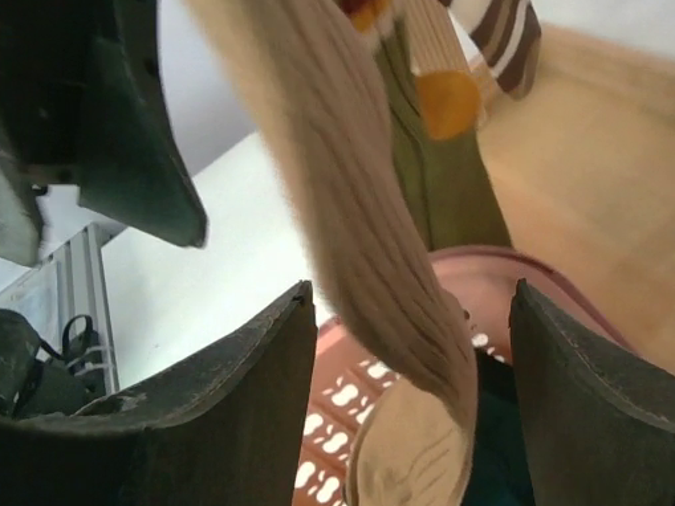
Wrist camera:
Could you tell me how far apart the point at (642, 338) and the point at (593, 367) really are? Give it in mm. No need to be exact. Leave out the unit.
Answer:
312
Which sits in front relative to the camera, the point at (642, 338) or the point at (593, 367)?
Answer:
point at (593, 367)
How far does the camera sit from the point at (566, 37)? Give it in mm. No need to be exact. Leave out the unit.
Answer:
496
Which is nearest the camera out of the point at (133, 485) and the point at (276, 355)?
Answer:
point at (133, 485)
